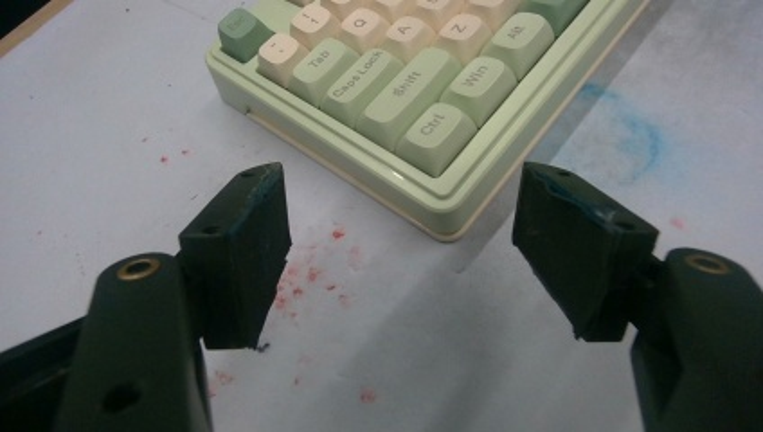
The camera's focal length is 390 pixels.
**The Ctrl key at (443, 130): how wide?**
2.2 centimeters

